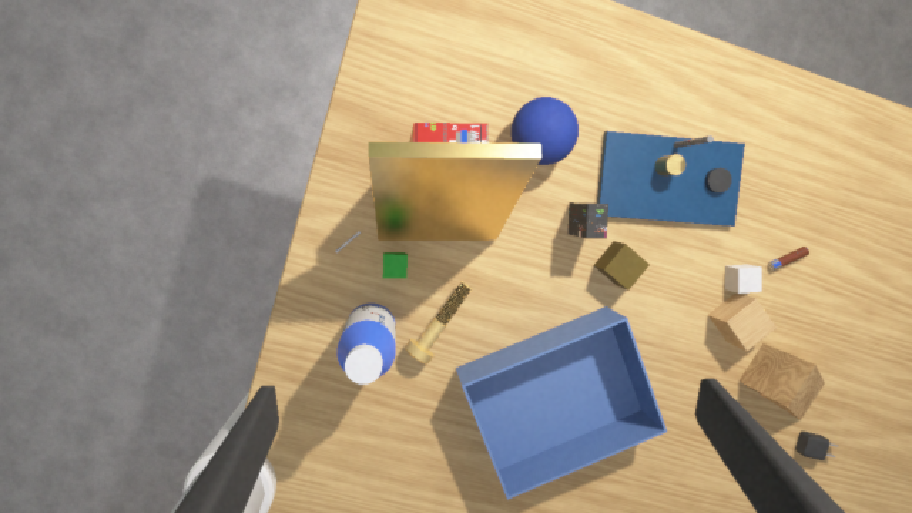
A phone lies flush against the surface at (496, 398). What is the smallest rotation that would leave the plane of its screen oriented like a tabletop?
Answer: 0 deg
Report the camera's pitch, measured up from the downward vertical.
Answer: 8 deg
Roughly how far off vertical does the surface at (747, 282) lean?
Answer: 90 deg
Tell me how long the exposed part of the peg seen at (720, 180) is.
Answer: 0.008 meters
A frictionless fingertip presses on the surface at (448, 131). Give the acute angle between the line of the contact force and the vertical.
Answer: 0 deg
